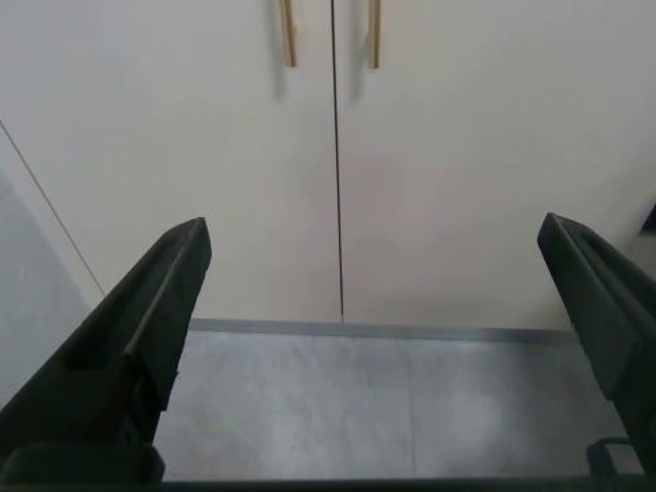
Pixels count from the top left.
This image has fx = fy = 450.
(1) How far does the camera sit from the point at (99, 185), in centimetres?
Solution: The camera is 63.3 centimetres from the point at (99, 185).
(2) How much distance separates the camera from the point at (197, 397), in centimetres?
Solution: It's 86.8 centimetres away.
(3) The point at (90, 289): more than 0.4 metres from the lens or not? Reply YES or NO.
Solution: YES.
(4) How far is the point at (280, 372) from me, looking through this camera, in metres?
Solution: 0.898 metres from the camera.
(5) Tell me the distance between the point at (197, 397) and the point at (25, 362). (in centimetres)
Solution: Roughly 29.8 centimetres in a straight line.
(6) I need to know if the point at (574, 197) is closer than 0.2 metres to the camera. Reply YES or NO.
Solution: NO.
